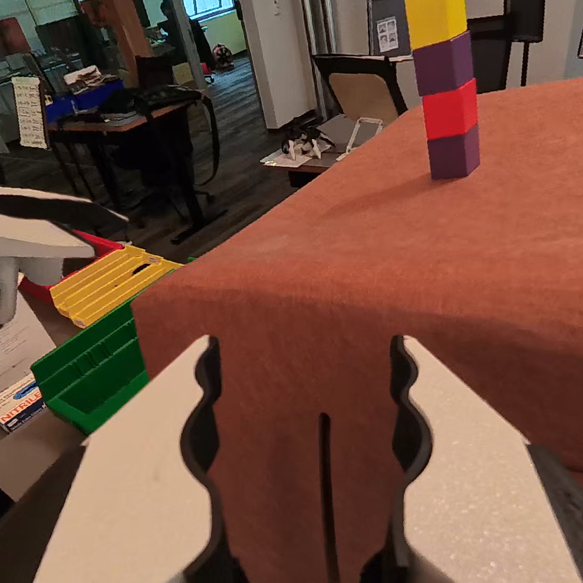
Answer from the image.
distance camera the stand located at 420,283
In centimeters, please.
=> 19.3 centimeters
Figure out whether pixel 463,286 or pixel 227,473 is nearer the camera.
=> pixel 463,286
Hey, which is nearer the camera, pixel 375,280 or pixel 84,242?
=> pixel 375,280
